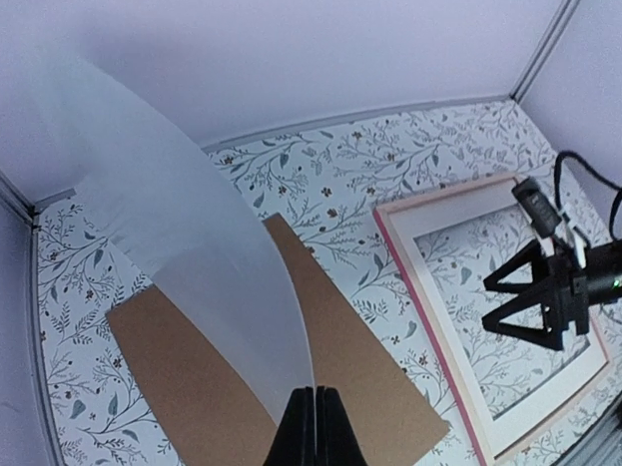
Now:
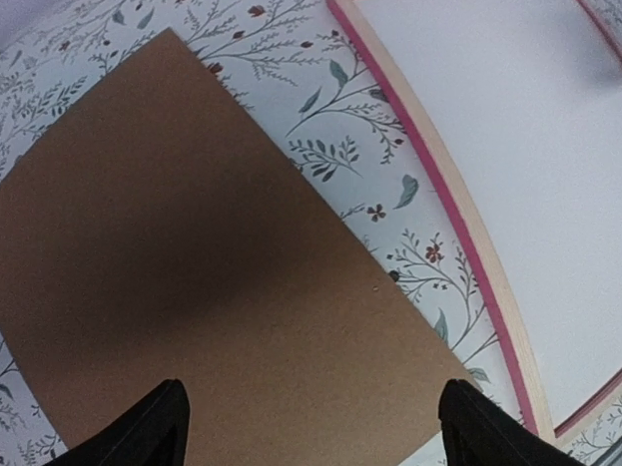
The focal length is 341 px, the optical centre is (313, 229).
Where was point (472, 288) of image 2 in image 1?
[442, 378]
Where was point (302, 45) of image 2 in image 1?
[359, 242]
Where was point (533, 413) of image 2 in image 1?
[480, 447]
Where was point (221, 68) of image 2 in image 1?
[313, 250]
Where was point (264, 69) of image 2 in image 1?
[338, 255]
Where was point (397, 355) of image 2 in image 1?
[404, 411]
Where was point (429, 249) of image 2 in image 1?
[421, 358]
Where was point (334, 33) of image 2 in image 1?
[377, 235]
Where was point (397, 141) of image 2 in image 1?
[407, 302]
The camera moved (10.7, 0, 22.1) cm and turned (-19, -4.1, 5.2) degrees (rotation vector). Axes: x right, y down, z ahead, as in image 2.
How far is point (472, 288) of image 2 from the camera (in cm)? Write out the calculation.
Match in image 1: (442, 378)
Lens distortion: too large to triangulate
Depth by eye ≈ 22.5 cm
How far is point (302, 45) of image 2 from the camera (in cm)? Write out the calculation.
Match in image 1: (359, 242)
Lens distortion: too large to triangulate
Depth by eye ≈ 25.7 cm
